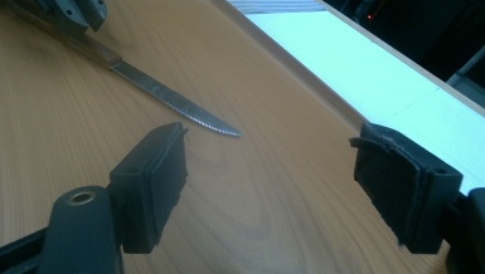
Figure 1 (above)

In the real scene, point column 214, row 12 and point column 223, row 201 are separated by 9.8 in, point to point.
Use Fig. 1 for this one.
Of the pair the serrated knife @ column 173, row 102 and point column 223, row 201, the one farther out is the serrated knife @ column 173, row 102.
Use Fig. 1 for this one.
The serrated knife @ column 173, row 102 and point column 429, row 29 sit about 68.8 in from each other.
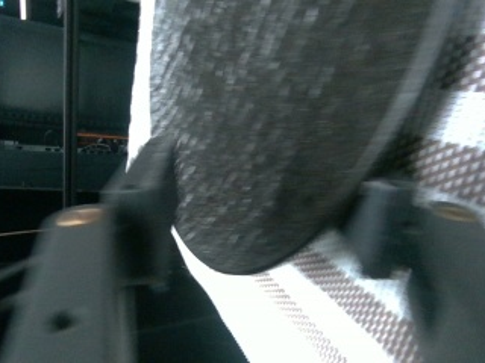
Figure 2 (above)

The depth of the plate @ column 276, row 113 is 4.2 in.
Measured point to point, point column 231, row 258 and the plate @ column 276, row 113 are 2.4 in apart.
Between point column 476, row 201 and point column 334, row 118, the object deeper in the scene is point column 334, row 118.
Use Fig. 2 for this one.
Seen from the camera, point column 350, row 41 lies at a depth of 3.4 in.
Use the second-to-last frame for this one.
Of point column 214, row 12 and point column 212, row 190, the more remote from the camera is point column 214, row 12.
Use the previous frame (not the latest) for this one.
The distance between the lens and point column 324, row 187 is 7.3 in.
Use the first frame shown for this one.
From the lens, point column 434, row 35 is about 56.2 in away.
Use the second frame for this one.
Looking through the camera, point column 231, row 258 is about 5.2 in away.
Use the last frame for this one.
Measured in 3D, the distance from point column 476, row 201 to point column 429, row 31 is 1.5 in.
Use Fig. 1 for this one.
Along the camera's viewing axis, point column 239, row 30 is 12.0 in out.
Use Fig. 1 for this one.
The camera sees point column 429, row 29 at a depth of 57.4 in.
